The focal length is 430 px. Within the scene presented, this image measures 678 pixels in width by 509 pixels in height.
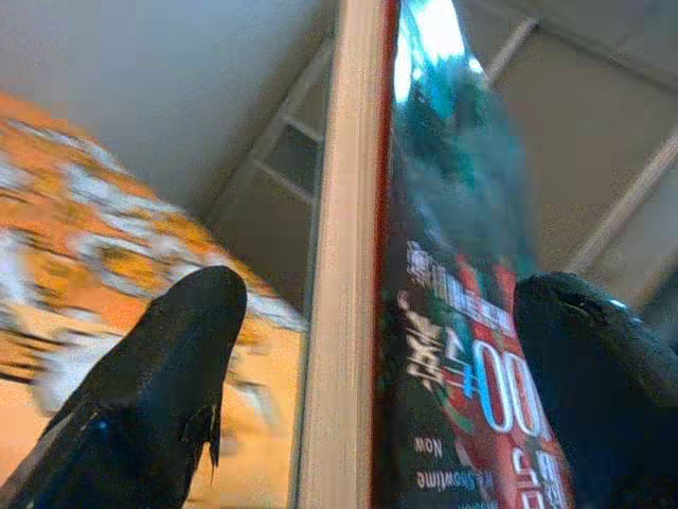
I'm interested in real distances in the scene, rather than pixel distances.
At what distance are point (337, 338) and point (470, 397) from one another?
57 millimetres

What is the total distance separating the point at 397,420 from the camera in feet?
0.308

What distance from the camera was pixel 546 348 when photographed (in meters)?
0.088

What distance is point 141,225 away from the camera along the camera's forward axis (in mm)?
894

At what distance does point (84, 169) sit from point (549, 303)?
1.098 metres

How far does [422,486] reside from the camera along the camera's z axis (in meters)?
0.092

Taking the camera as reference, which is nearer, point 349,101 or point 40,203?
point 349,101

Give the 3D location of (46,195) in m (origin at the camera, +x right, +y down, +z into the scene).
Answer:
(-0.518, -0.107, 0.752)

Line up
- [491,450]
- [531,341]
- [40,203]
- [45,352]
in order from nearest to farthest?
[531,341] < [491,450] < [45,352] < [40,203]

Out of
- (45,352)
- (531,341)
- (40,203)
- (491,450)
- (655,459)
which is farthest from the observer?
(40,203)

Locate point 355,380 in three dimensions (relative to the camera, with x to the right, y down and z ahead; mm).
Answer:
(3, 26, 90)

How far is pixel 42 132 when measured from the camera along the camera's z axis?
1.015m

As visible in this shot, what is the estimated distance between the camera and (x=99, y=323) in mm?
537

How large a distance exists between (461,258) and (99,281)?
24.70 inches

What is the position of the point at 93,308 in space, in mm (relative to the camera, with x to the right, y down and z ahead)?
(-324, 68, 563)

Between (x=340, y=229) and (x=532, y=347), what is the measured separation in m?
0.049

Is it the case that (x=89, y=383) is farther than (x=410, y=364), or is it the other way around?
(x=410, y=364)

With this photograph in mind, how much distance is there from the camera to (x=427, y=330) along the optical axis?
4.50 inches

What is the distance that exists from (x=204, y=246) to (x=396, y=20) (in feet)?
3.075

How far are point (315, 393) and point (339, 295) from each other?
22mm

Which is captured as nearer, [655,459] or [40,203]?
[655,459]

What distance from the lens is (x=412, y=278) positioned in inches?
4.45

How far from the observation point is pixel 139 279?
0.709m
